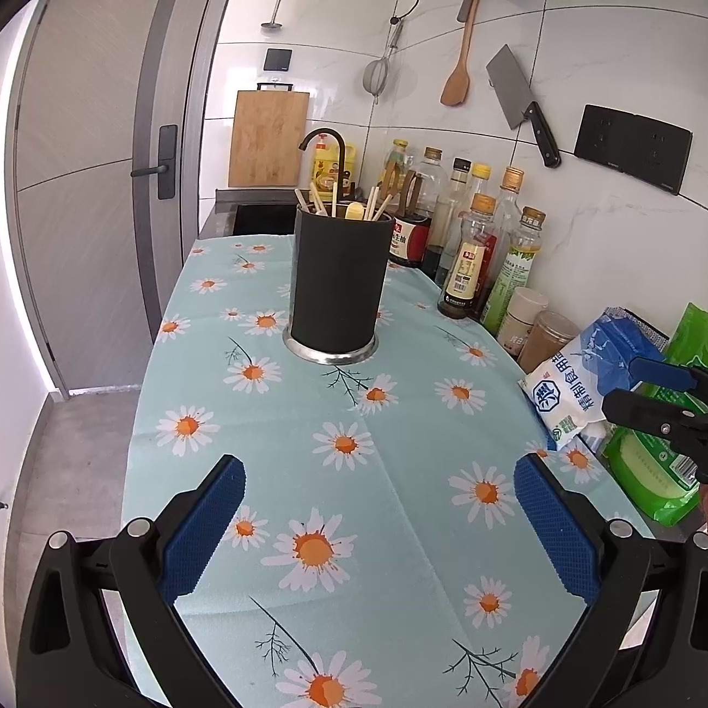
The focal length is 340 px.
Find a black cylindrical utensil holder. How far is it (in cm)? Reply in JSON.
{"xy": [339, 256], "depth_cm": 31.6}
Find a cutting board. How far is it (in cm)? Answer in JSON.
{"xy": [269, 118], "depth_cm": 87.3}
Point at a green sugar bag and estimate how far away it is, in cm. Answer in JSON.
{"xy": [653, 475], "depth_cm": 26.0}
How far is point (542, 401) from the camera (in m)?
0.362
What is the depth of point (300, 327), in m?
0.373
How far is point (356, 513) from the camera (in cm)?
24.2
